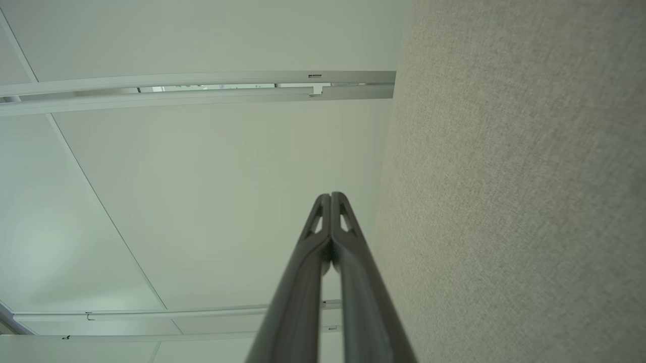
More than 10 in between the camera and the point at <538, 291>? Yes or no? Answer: No.
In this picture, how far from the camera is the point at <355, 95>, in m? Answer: 0.716 m.
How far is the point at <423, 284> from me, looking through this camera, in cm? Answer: 29.3 cm.
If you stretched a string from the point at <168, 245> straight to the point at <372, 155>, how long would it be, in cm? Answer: 81.2 cm.
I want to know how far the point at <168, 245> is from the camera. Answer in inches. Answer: 36.1 in.
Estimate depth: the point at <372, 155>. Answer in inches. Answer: 32.1 in.
